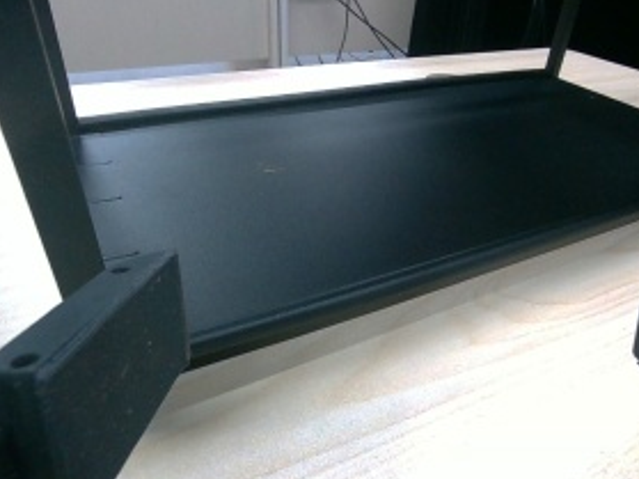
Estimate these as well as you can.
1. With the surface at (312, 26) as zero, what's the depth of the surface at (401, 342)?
-137.6 cm
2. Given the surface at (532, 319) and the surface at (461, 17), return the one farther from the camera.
the surface at (461, 17)
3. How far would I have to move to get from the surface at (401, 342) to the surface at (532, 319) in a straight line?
5.4 cm
